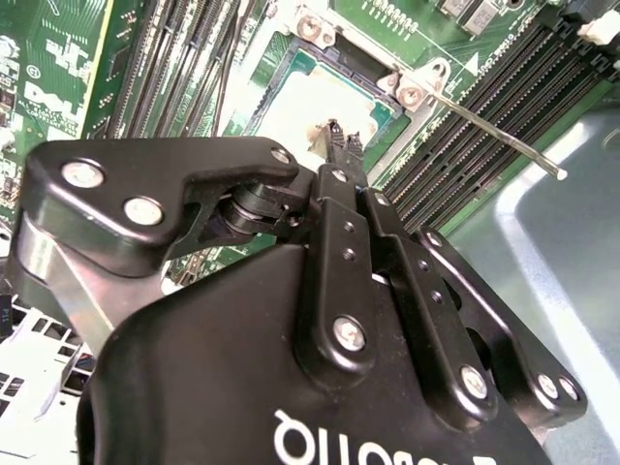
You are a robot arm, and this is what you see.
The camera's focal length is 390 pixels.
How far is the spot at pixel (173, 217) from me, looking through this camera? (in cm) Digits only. 7.7
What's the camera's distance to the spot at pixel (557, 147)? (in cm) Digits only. 16.6
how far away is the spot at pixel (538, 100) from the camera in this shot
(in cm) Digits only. 15.1
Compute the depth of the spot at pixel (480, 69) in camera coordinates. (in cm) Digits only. 14.8
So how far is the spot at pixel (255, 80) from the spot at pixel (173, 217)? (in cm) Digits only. 9.6
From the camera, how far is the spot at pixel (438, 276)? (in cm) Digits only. 10.3
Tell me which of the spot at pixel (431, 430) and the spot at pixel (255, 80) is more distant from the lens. spot at pixel (255, 80)
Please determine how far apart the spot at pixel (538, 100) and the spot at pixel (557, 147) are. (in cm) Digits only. 2.7
